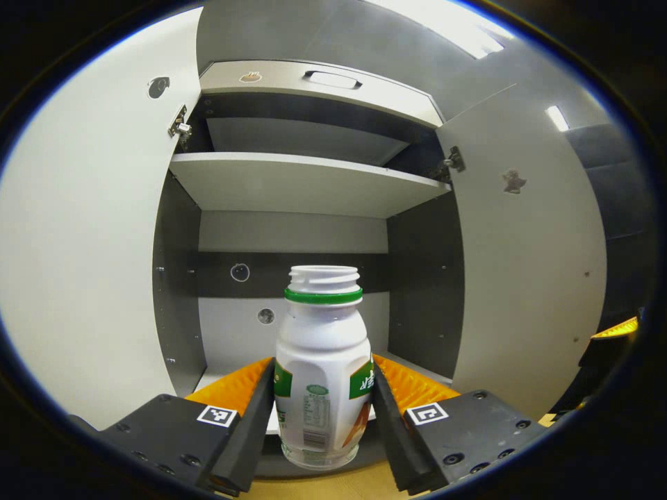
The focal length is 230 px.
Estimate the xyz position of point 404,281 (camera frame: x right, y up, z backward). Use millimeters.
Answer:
(182, -91, -547)

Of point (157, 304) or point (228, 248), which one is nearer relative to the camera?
point (157, 304)

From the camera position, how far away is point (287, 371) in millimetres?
94

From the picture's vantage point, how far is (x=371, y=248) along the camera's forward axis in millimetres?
602

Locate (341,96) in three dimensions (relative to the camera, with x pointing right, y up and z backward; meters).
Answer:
(0.021, 0.319, -0.315)

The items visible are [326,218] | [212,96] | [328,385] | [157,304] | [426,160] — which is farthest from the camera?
[326,218]

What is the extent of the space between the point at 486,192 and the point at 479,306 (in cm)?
21.8

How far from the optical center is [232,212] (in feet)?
1.626

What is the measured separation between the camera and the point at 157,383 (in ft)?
0.467

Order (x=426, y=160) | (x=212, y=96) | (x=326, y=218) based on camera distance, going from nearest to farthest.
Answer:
(x=212, y=96) < (x=426, y=160) < (x=326, y=218)

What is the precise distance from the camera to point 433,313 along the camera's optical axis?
432 mm

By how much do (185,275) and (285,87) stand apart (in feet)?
1.453

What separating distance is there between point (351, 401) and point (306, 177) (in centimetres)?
35.1

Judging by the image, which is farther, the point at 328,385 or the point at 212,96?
the point at 212,96

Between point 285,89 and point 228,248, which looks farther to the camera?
point 228,248

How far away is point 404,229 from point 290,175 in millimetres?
339

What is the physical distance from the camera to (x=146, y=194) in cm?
16.9

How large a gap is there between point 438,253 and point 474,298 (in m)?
0.142

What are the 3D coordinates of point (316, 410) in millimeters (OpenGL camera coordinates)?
(-7, -93, -86)

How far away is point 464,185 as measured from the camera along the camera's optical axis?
0.346 meters

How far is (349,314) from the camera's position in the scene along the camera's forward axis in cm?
10.4

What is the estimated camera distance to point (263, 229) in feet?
1.688

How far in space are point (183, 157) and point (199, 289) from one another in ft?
1.113
